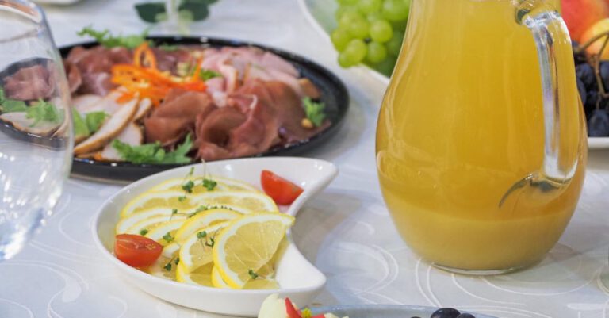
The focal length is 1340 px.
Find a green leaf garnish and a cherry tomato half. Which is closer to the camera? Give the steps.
Green leaf garnish: at (154, 152), depth: about 104.2 cm
Cherry tomato half: at (136, 250), depth: about 85.2 cm
Comparison: 85.2 < 104.2
Closer: cherry tomato half
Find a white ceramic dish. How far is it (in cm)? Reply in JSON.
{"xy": [226, 300], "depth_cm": 80.7}
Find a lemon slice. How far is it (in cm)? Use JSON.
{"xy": [200, 186], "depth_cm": 94.0}
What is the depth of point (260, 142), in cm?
105.8
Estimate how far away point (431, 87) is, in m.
0.826
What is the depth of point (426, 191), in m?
0.837
